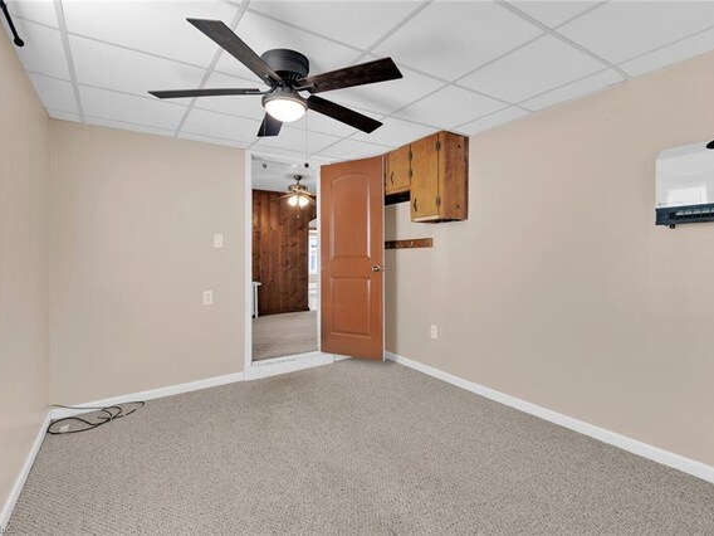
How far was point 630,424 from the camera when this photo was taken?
225 cm

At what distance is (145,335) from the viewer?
3289 millimetres

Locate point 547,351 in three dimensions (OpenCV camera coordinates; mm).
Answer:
(1428, 625, 2726)

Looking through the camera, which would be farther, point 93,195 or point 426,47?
point 93,195

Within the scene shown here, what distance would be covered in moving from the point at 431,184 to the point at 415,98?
0.99 meters

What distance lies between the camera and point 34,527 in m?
1.73

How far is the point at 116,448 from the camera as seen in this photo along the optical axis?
2417 mm

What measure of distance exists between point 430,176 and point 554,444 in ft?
7.63

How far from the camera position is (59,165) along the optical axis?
2947 mm

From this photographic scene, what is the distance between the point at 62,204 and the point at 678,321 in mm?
4271

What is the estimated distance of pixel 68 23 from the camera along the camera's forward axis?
5.84 ft

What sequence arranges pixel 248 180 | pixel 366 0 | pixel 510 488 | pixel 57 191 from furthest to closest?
pixel 248 180, pixel 57 191, pixel 510 488, pixel 366 0

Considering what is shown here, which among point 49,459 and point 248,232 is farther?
point 248,232

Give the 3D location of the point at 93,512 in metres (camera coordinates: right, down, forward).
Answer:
(-1.25, 1.16, 1.82)

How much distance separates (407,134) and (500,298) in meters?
1.65

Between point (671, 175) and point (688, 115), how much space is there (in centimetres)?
35

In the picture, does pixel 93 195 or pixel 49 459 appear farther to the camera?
pixel 93 195

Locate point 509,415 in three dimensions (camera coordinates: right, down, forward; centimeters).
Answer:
(117, 112, 278)

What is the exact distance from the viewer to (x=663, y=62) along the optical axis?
201 cm

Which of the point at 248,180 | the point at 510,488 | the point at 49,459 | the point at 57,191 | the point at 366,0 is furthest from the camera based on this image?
the point at 248,180

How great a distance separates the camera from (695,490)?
1854mm

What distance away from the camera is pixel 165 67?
7.10 ft

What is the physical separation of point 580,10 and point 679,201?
1.16m
